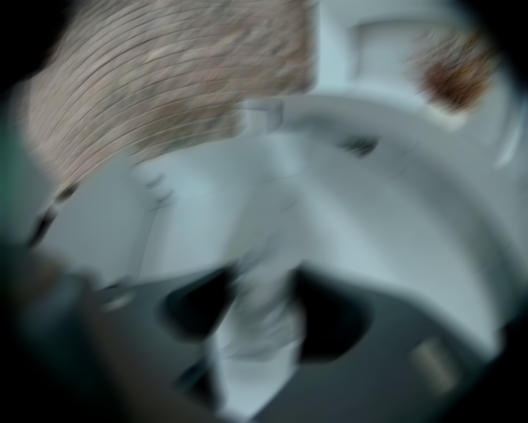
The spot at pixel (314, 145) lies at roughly 17.4 centimetres from the camera.
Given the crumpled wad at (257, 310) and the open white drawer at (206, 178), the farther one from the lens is the open white drawer.
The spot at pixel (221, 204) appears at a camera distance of 17.7 centimetres.
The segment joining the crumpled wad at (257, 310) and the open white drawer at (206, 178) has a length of 18.1 centimetres.
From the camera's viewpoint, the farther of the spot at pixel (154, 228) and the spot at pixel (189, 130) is the spot at pixel (189, 130).
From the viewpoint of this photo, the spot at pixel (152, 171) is 14.2 centimetres away.
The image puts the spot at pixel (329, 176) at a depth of 16.4 centimetres.
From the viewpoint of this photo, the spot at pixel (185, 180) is 17.0 centimetres away.
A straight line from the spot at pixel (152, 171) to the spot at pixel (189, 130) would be 56.2 centimetres long.
